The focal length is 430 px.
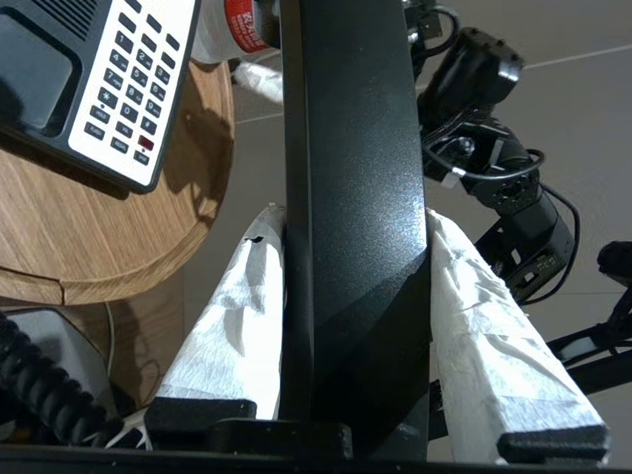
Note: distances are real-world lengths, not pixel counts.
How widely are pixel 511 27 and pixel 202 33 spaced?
0.680m

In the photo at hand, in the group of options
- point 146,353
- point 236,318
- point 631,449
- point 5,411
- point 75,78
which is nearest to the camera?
point 236,318

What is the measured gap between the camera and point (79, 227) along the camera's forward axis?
32.0 centimetres

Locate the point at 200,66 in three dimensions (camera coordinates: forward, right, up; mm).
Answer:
(471, -126, 187)

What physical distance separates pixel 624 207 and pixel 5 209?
3.236 feet

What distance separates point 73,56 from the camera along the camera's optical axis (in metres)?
0.280

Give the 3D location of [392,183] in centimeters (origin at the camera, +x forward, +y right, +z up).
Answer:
(10.0, 1.8, 1.2)

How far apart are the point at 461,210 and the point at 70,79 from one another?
804 mm

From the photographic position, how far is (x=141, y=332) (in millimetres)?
1118

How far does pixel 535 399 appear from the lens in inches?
2.44

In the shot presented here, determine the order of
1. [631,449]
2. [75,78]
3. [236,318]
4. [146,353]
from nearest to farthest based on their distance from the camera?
[236,318] < [75,78] < [631,449] < [146,353]

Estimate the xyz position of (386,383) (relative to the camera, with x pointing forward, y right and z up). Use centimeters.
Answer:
(9.4, 1.6, -3.2)

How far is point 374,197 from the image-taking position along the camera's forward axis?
0.099 metres

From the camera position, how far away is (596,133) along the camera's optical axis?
2.861 ft

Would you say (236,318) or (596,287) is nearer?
(236,318)

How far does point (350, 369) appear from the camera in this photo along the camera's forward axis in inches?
3.66

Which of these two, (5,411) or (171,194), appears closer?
(171,194)

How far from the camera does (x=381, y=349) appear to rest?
0.094 metres

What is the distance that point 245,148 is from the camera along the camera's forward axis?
123.6 centimetres

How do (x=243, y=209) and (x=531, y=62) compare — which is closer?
(x=531, y=62)

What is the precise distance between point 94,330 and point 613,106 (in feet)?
4.012

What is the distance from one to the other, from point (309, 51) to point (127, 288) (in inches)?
12.13

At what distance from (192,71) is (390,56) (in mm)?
405
